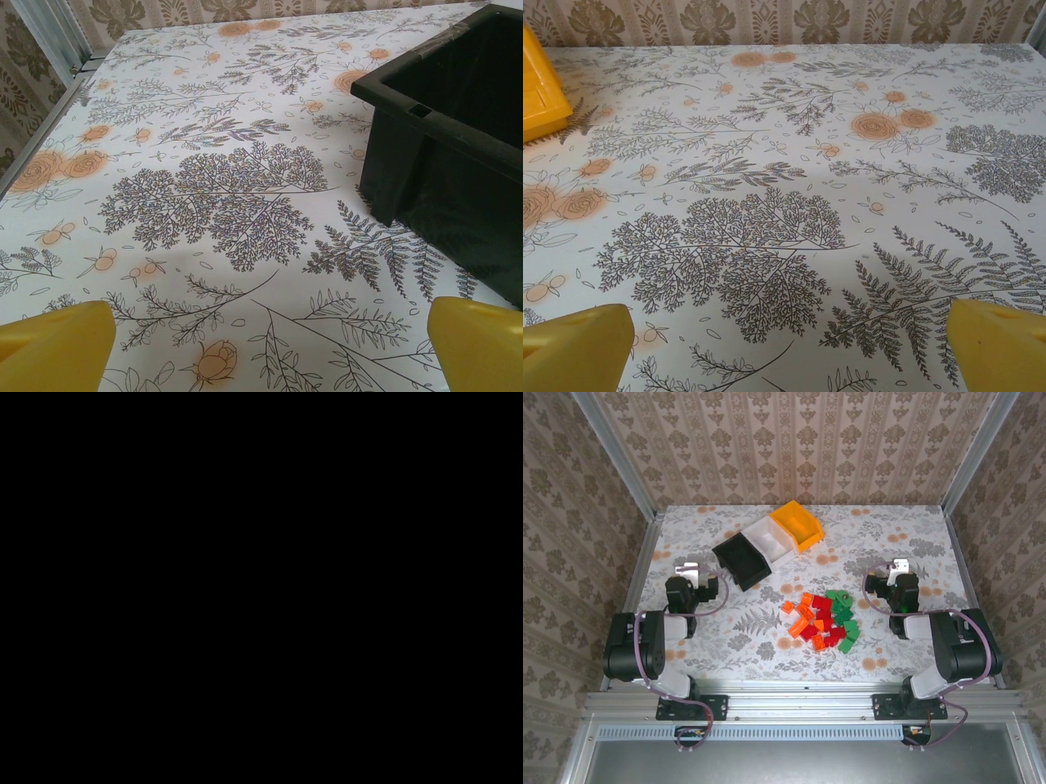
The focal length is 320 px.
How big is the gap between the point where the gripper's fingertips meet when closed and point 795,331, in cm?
8.2

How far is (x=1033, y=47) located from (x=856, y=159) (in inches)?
13.24

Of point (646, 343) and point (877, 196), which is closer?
point (646, 343)

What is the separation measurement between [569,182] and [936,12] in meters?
0.435

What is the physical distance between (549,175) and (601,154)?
0.040 metres

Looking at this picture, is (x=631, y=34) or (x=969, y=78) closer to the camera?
(x=969, y=78)

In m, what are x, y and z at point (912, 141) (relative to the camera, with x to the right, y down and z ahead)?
(0.106, -0.045, 0.267)

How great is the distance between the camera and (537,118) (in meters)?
0.252

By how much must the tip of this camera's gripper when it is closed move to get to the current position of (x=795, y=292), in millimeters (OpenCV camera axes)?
(3, 19, 88)

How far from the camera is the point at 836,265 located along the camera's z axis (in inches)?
7.55

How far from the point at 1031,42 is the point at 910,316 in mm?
428

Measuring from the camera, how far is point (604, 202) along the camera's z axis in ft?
0.753

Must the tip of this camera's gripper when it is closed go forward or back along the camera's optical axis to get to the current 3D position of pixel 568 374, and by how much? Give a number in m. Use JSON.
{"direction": "back", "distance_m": 0.025}

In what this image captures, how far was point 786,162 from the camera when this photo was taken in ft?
0.831

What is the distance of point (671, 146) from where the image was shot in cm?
27.0

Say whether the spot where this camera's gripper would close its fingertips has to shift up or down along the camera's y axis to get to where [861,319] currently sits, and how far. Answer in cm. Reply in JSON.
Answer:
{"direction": "down", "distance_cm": 3.0}

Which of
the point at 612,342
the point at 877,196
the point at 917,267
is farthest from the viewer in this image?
the point at 877,196

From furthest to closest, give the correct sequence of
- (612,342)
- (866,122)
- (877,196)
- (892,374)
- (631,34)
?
1. (631,34)
2. (866,122)
3. (877,196)
4. (892,374)
5. (612,342)

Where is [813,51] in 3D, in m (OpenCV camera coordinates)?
(0.032, -0.175, 0.385)

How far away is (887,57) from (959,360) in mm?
357

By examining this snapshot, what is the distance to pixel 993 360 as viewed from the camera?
0.247 ft

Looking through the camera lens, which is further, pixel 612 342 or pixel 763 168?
pixel 763 168

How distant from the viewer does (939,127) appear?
28.0 centimetres

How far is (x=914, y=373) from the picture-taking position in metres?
0.152

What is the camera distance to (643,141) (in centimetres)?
27.5

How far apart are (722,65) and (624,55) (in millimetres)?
131

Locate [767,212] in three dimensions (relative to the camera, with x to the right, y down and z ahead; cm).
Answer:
(-1.4, 1.2, 22.0)
